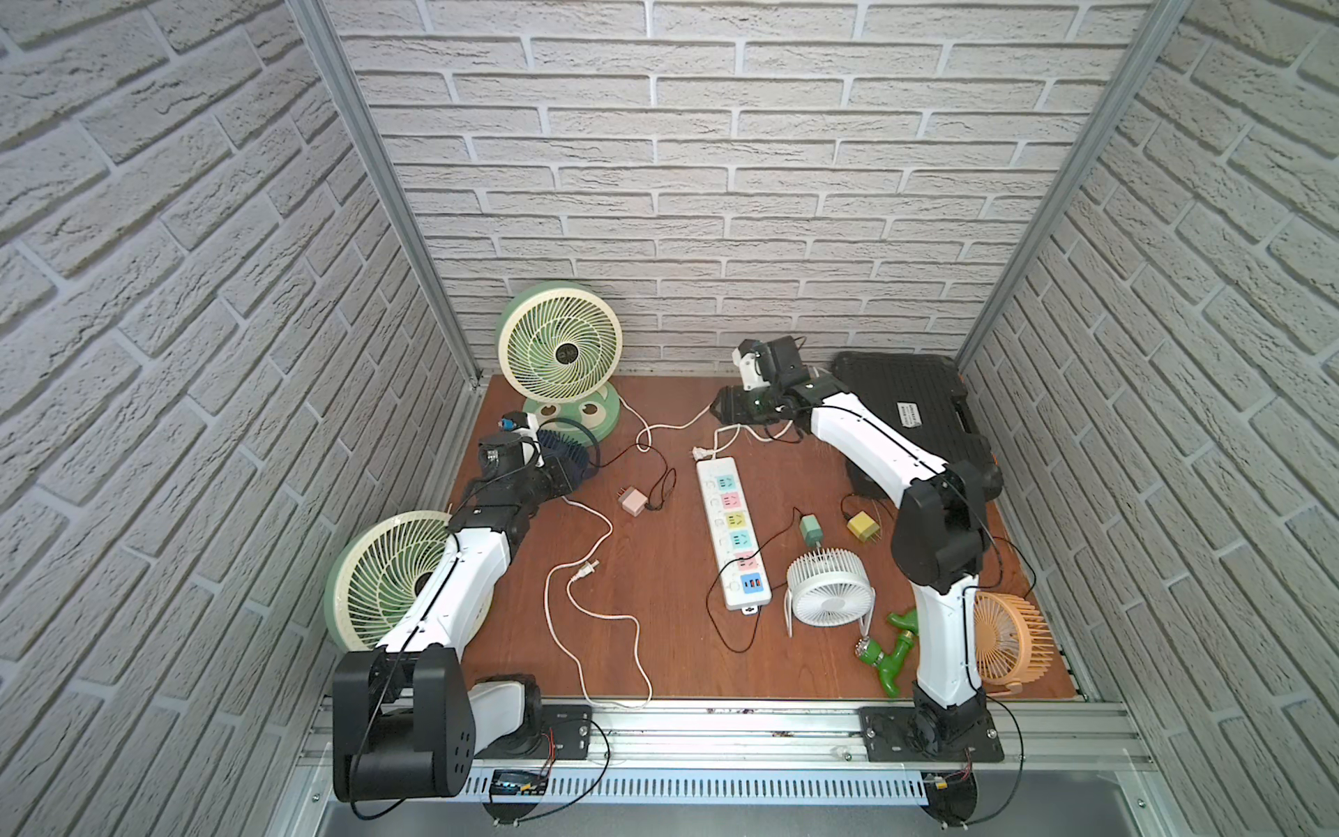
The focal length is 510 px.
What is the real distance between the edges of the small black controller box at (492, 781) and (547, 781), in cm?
8.4
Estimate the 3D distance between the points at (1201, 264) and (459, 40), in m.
1.071
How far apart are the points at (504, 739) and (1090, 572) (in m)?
0.954
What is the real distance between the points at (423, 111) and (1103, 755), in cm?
143.7
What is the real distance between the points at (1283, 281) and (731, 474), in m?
0.782
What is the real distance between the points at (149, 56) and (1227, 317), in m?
1.237
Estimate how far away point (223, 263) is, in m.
0.590
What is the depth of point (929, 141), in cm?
85.4
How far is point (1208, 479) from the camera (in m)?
0.650
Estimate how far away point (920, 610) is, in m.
0.631
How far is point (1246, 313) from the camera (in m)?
0.606
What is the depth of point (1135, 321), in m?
0.761
